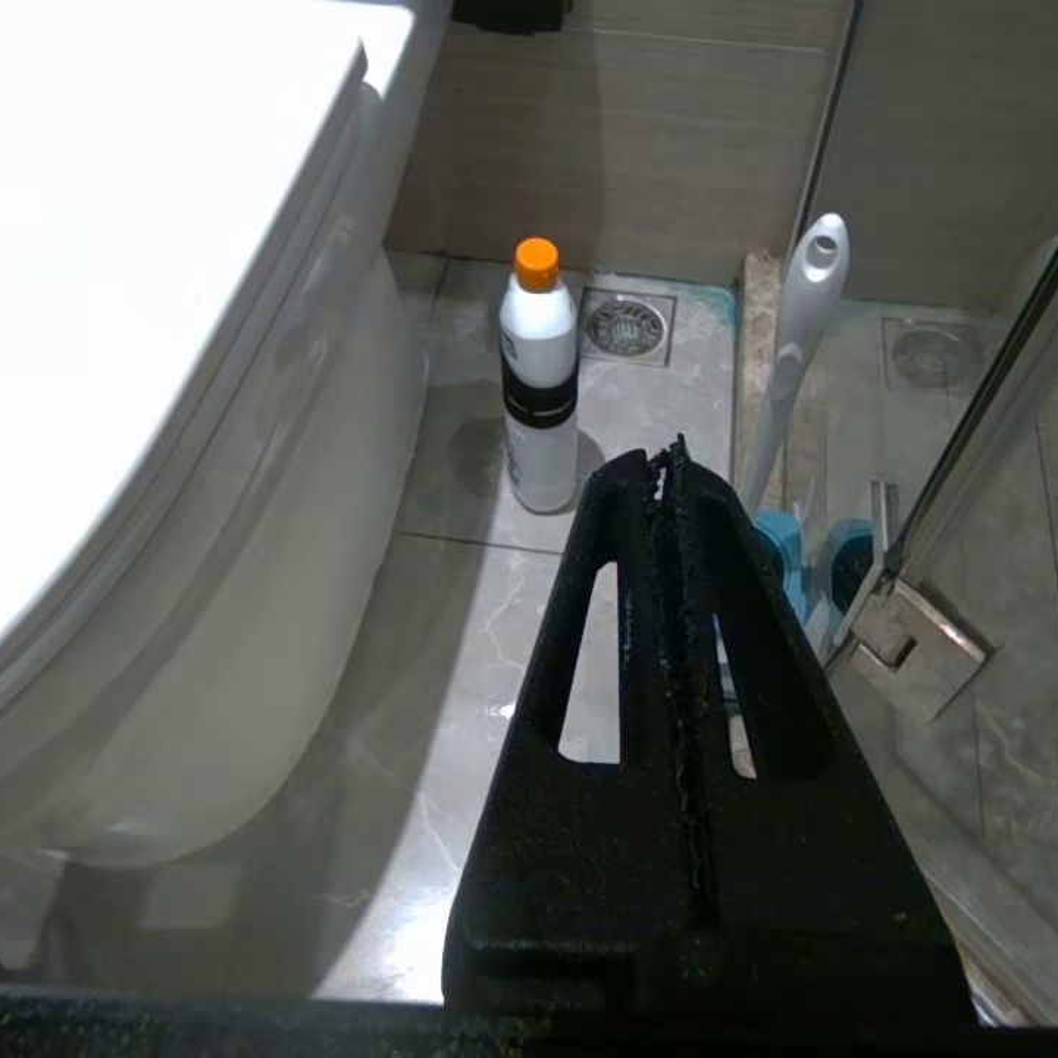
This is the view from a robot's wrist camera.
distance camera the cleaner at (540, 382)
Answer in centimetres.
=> 75cm.
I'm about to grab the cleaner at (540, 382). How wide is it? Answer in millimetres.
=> 61mm.
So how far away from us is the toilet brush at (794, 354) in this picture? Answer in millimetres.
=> 476mm.
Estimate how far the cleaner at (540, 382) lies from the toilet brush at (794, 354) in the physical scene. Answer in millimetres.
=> 305mm.
